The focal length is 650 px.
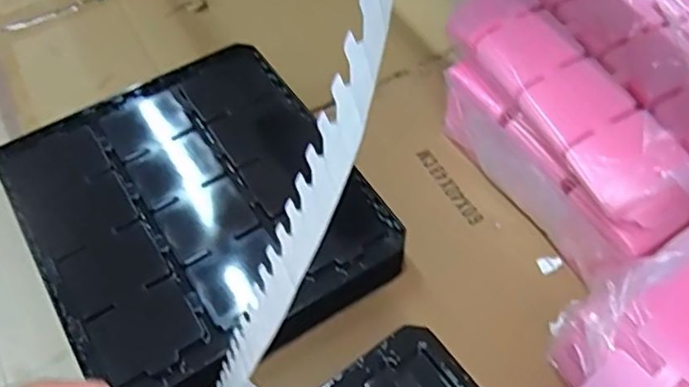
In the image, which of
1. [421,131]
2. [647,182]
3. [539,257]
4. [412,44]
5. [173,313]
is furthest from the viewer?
[412,44]

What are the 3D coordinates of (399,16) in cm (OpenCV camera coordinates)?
(9.3, -29.6, 107.8)

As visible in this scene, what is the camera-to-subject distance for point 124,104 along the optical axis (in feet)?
2.60

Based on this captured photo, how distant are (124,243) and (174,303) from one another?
0.09 metres

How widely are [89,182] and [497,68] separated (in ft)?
1.54

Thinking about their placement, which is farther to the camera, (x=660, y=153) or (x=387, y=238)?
(x=387, y=238)

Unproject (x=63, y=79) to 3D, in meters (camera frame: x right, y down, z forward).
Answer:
(-0.432, -0.176, 1.010)

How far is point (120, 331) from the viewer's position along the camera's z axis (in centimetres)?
64.3

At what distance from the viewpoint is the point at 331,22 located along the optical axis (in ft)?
3.64

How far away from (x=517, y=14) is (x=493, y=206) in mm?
228

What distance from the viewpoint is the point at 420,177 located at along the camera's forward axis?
0.81 m

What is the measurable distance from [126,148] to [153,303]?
20.3cm

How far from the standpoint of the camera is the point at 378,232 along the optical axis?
27.19 inches

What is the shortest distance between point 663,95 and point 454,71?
22.6cm

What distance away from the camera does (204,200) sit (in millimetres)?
720

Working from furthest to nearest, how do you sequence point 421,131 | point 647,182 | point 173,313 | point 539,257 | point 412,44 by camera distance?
point 412,44 → point 421,131 → point 539,257 → point 173,313 → point 647,182

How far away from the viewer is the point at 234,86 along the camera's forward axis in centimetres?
80.5

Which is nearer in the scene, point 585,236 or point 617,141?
point 617,141

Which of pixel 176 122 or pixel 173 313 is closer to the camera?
pixel 173 313

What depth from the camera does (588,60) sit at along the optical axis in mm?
661

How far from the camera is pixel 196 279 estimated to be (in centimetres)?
66.7

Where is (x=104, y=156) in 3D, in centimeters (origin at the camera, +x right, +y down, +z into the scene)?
(-27.7, -4.3, 75.4)

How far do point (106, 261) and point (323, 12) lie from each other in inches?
23.81
